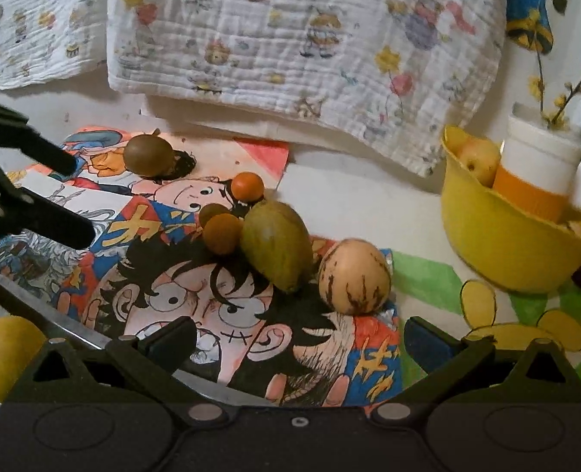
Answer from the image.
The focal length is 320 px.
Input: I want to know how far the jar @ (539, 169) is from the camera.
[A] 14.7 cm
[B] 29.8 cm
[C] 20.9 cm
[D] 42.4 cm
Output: [C]
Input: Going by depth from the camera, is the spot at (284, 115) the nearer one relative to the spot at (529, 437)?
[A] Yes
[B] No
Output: [B]
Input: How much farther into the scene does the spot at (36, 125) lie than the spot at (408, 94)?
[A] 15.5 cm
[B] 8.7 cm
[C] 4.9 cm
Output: [A]
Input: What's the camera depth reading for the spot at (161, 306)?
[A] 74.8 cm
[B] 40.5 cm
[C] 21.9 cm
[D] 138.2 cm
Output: [C]
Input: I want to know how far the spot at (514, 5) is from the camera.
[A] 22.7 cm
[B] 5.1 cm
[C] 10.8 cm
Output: [A]
